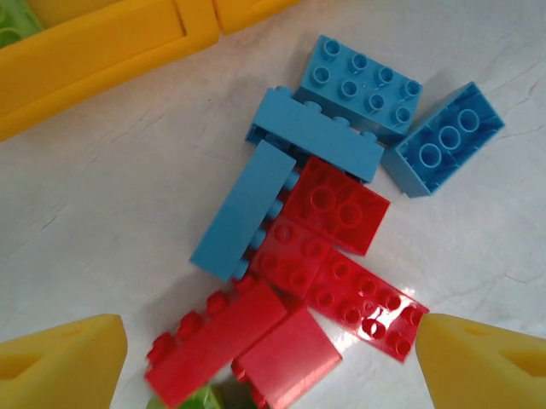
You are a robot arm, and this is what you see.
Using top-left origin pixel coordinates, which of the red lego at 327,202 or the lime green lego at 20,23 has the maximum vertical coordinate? the red lego
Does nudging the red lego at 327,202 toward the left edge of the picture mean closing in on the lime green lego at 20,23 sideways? yes
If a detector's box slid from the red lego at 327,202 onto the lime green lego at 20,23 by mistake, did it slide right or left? left
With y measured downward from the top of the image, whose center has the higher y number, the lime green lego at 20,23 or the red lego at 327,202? the red lego
